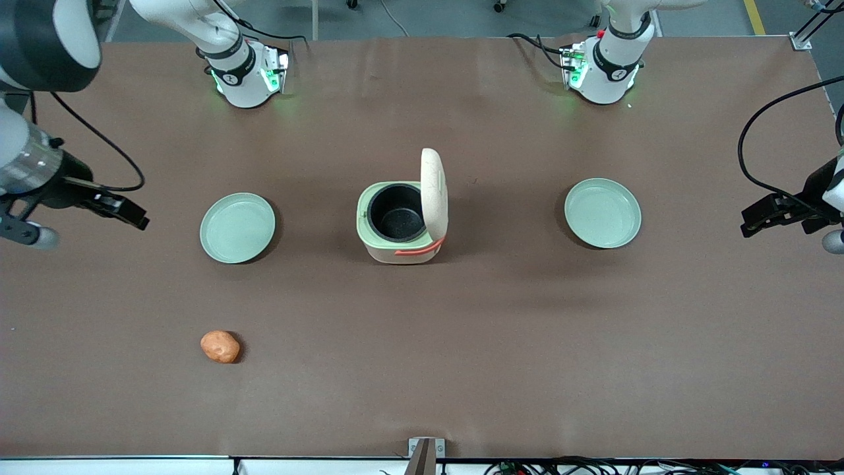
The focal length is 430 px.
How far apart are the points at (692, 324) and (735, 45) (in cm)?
92.4
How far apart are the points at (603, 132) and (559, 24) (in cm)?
154.0
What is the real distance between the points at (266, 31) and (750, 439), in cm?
275.4
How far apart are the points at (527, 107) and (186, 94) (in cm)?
103.0
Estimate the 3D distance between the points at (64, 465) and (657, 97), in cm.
178.1
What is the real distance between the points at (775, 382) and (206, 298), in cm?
136.7
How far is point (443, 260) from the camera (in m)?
1.121
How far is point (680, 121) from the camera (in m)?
1.254
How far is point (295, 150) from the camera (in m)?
1.241
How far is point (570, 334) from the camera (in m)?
1.044
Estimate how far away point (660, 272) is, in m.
1.097
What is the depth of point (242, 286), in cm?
110.6
